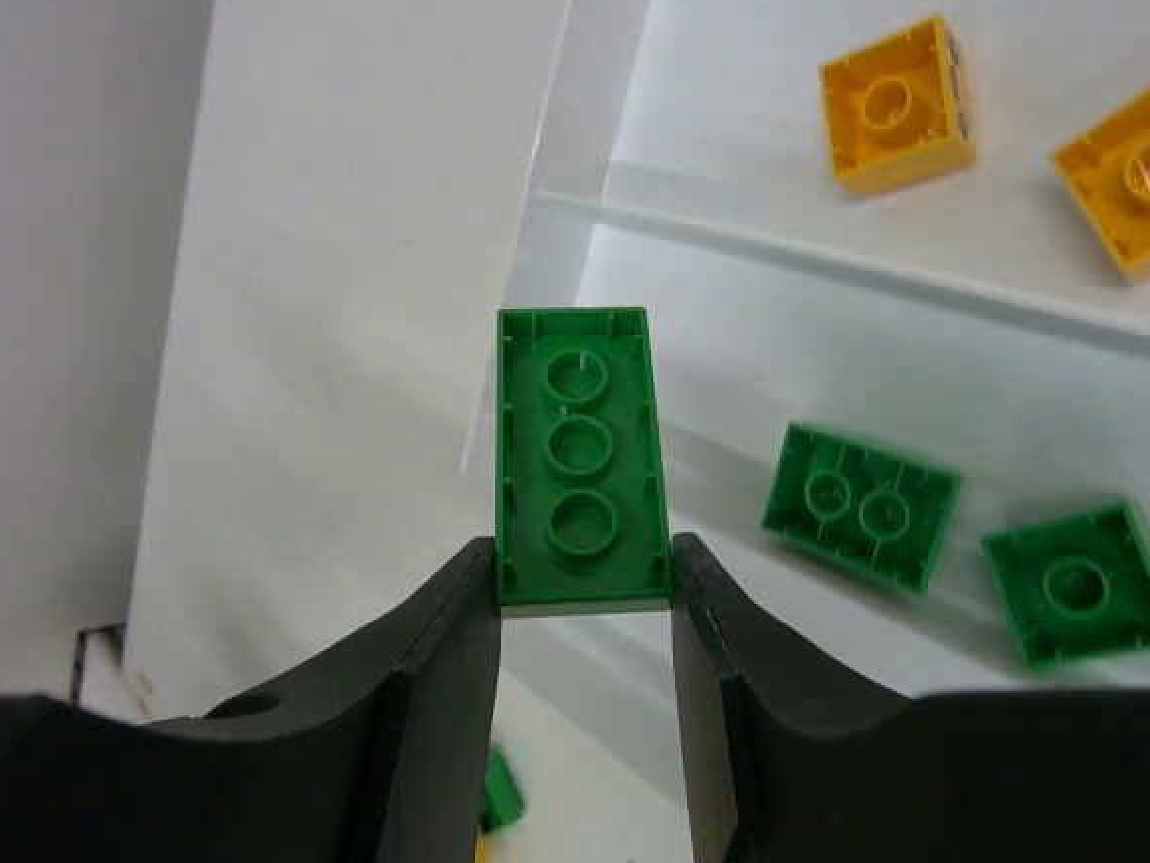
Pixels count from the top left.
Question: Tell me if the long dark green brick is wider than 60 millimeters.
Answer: no

